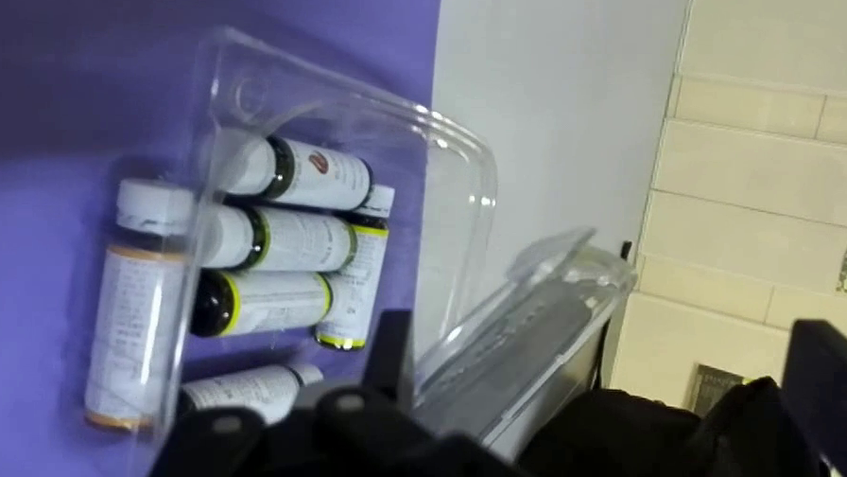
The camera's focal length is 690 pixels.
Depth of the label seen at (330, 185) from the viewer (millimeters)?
That's 268 millimeters.
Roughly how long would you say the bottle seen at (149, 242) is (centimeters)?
It's about 8 centimeters long.
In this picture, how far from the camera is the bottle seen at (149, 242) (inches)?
About 8 inches.
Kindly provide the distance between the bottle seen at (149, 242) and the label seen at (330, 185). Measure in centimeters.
Roughly 8 centimeters in a straight line.
